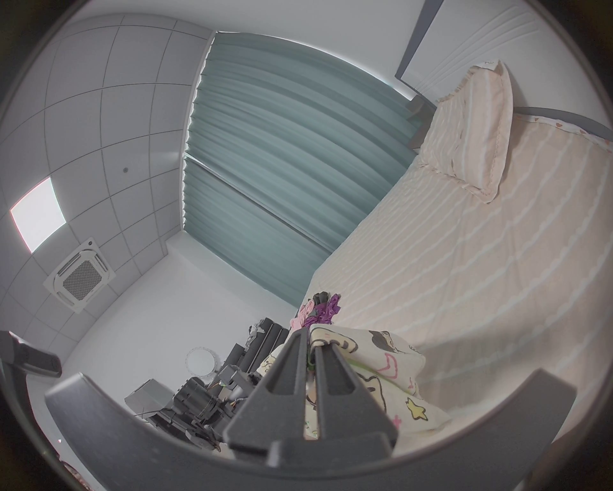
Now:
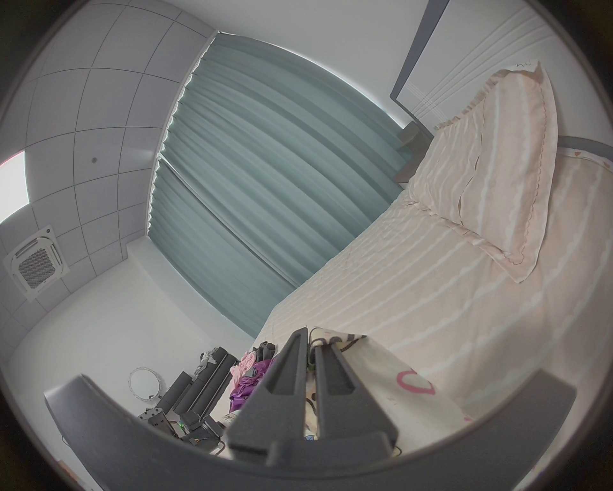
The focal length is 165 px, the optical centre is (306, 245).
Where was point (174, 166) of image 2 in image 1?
[202, 161]
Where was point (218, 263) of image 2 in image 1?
[257, 241]
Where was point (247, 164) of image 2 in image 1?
[274, 148]
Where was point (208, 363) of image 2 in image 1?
[257, 333]
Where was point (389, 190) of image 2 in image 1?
[405, 156]
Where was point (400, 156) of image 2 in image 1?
[411, 125]
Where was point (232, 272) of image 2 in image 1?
[271, 247]
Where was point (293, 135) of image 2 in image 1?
[313, 117]
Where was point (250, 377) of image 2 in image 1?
[313, 316]
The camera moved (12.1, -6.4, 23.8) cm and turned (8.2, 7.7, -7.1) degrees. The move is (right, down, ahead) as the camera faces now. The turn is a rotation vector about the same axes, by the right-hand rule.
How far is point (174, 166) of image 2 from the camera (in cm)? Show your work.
In image 1: (202, 161)
Lens distortion: too large to triangulate
Estimated depth: about 160.8 cm
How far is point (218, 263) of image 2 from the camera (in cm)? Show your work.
In image 1: (257, 241)
Lens distortion: too large to triangulate
Estimated depth: about 202.6 cm
